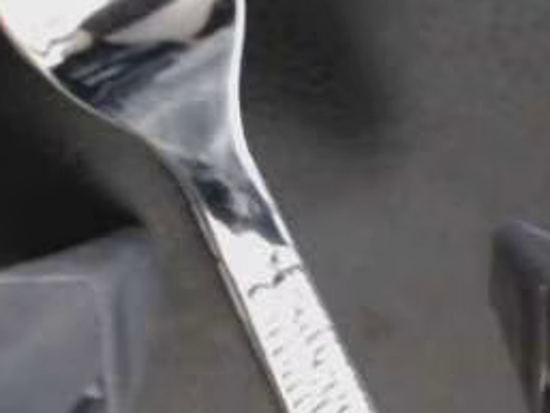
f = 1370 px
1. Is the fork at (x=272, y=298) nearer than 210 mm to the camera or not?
Yes.
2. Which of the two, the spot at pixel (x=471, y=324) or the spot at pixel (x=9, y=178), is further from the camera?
The spot at pixel (x=471, y=324) is the farther one.
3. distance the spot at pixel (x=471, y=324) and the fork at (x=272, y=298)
They're about 31 mm apart.
